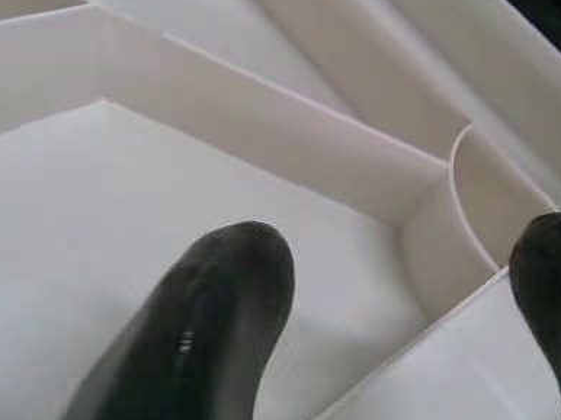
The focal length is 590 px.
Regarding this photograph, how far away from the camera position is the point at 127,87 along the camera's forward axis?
159 millimetres

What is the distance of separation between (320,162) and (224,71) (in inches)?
1.39

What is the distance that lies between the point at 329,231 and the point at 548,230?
0.271 feet

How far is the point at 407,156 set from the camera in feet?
0.508

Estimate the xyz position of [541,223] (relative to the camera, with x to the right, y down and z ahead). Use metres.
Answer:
(0.041, 0.002, 0.089)

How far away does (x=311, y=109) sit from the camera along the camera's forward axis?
0.154m

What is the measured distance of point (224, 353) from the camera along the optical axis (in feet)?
0.225

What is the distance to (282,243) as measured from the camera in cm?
9.8

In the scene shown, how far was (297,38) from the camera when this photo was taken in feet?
0.684

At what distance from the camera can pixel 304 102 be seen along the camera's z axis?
6.03 inches

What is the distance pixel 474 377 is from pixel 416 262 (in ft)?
0.123

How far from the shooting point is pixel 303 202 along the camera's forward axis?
0.544 feet

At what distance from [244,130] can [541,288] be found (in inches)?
3.91

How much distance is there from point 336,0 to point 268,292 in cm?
14.2

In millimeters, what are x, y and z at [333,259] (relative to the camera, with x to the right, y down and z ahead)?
(14, 13, 158)

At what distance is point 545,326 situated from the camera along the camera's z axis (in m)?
0.082

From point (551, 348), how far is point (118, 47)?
0.124 meters

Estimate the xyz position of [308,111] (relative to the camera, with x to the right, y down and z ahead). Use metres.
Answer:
(0.008, -0.026, 0.154)
